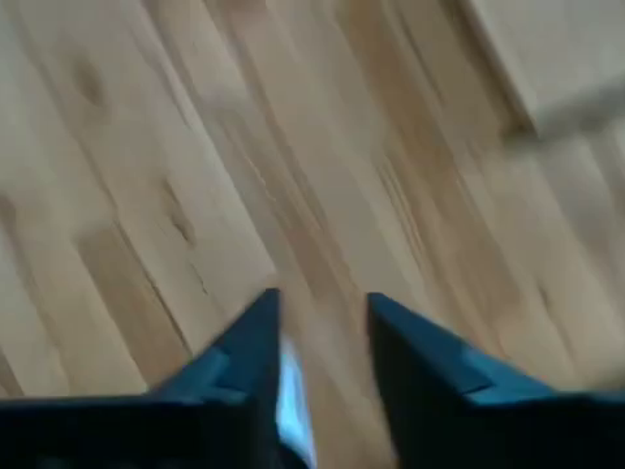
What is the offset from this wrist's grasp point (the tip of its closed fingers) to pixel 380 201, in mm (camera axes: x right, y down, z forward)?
(48, -45, 227)

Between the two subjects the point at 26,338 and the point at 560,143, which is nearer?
the point at 26,338

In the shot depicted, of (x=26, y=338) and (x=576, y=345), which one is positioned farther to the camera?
(x=576, y=345)

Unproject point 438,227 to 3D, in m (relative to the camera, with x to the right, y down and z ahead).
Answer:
(0.099, -0.006, 0.340)

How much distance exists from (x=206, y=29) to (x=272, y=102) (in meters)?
0.08

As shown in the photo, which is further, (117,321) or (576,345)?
(576,345)

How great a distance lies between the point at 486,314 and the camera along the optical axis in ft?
1.12

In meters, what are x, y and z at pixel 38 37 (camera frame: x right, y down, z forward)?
(-0.214, -0.154, 0.318)

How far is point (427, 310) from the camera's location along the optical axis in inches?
13.36

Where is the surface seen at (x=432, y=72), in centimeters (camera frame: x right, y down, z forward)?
(9.5, -12.9, 33.9)

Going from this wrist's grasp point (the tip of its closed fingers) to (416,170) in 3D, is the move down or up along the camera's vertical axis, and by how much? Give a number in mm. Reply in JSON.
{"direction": "up", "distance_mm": 70}

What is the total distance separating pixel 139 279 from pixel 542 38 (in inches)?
13.46

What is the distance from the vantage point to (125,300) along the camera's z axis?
0.32 metres

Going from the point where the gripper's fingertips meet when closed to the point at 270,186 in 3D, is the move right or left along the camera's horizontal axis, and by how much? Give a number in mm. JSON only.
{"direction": "left", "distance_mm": 39}

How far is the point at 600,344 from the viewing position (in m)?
0.35

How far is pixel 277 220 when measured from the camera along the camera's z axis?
331 mm

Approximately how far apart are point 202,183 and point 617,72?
308mm

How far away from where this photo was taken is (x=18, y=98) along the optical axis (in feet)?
1.04

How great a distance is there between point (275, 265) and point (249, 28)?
0.614ft

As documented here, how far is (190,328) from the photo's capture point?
0.33m

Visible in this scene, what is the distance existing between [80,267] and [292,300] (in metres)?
0.17

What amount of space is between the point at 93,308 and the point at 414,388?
1.024 ft

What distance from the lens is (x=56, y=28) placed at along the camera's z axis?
319 mm

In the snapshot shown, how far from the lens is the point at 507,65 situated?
0.980 feet

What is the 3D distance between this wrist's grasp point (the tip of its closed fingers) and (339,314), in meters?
0.23
